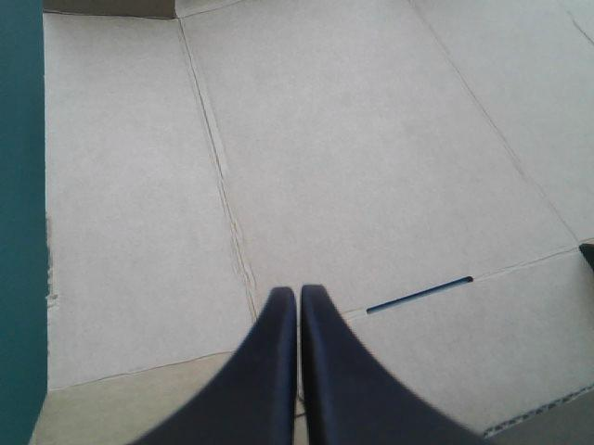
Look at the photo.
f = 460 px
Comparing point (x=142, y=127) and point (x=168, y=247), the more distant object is point (x=142, y=127).
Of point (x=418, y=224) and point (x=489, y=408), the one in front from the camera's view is point (x=489, y=408).
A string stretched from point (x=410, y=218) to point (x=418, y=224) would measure 0.2 inches.
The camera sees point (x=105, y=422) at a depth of 9.2 inches.
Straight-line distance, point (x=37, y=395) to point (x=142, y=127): 7.0 inches.
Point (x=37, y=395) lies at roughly 9.6 inches from the camera.
